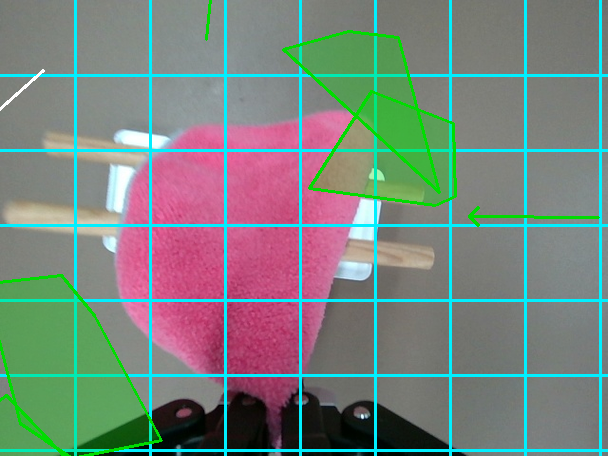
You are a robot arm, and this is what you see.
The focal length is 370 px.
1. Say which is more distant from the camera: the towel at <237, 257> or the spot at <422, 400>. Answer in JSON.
{"estimate": "spot at <422, 400>"}
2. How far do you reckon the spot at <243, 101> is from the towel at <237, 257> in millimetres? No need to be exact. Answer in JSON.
{"estimate_mm": 216}
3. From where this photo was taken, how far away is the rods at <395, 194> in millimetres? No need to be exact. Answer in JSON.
{"estimate_mm": 249}
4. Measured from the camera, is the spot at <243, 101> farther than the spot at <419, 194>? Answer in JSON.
{"estimate": true}
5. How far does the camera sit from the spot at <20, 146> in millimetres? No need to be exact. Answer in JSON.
{"estimate_mm": 313}
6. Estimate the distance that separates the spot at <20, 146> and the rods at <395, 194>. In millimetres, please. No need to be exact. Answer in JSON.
{"estimate_mm": 316}
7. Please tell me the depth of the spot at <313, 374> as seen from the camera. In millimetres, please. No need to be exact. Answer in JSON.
{"estimate_mm": 356}
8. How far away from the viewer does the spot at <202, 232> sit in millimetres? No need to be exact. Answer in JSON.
{"estimate_mm": 163}
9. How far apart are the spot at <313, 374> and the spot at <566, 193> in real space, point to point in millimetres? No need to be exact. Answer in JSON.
{"estimate_mm": 317}
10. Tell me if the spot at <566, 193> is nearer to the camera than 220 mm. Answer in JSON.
{"estimate": false}
